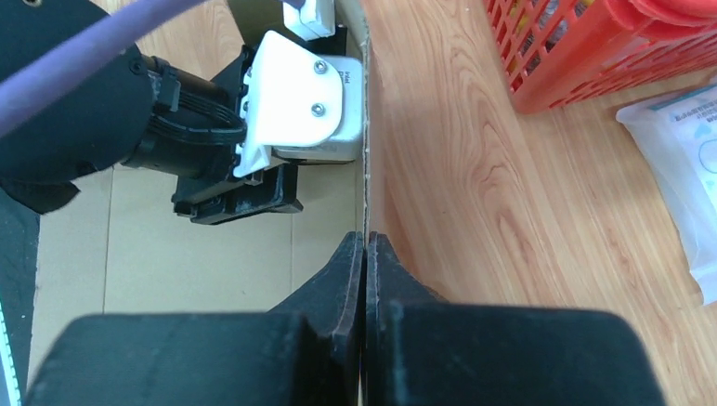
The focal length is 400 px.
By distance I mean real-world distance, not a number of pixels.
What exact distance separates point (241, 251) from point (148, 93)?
0.259 m

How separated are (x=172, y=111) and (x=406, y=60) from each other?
0.244 m

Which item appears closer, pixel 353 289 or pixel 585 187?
pixel 353 289

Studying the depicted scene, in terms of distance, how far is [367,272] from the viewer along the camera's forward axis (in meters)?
0.106

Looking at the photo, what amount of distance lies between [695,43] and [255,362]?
0.277 m

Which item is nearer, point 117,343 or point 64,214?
point 117,343

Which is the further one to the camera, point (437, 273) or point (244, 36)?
point (437, 273)

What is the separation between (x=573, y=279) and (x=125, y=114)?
1.146ft

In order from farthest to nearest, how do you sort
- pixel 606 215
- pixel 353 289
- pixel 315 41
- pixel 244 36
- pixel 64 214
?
pixel 64 214, pixel 606 215, pixel 244 36, pixel 315 41, pixel 353 289

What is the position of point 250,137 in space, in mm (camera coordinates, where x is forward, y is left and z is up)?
(184, 50, 30)

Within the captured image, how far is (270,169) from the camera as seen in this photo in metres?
0.214

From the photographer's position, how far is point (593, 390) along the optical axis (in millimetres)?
30

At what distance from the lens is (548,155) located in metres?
0.351

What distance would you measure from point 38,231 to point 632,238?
55.1 centimetres

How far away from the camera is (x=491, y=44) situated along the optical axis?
1.192 feet

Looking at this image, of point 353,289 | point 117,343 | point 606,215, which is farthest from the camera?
point 606,215

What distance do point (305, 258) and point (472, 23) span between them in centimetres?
26.8

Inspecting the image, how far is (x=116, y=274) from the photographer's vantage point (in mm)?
383

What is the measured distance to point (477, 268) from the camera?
35.0cm

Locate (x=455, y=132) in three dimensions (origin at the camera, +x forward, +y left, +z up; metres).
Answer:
(0.361, -0.089, 0.064)

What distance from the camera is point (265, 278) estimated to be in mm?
369

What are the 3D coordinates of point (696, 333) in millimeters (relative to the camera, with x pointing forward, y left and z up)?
(327, -282, -109)

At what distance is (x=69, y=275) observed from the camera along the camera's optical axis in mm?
383
